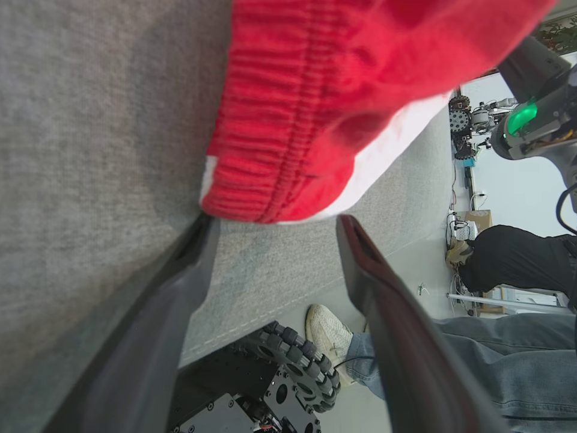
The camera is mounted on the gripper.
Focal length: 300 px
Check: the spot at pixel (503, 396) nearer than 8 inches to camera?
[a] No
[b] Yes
a
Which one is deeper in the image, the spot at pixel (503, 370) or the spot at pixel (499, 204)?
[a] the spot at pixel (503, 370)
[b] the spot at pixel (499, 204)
b
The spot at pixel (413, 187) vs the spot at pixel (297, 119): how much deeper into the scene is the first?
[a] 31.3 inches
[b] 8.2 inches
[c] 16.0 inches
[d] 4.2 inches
b
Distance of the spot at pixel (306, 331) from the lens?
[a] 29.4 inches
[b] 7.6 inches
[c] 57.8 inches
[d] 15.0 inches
a
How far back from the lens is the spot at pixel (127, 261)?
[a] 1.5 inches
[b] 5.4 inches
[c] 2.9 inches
c
